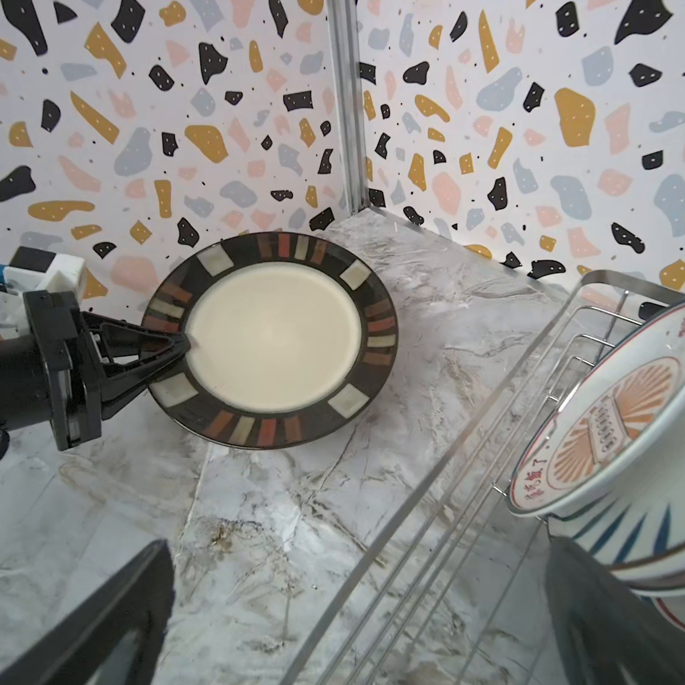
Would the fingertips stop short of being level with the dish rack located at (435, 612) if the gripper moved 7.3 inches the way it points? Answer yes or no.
no

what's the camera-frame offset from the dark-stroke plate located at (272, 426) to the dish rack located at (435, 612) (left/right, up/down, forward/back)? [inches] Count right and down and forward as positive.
(4.8, 4.6, -1.0)

